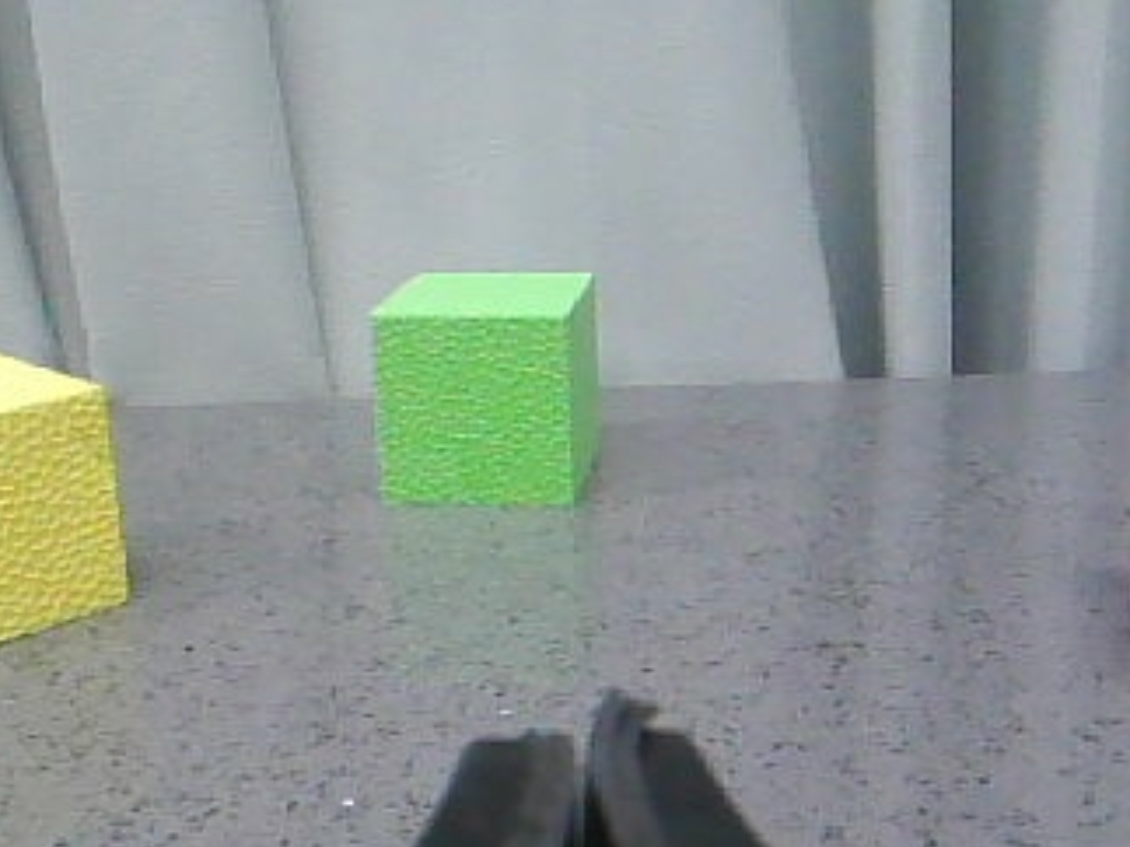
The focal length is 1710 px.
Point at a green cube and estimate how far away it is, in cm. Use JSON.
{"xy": [484, 358], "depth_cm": 50.8}
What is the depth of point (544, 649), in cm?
41.8
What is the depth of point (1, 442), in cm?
42.5
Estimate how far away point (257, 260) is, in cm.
64.1
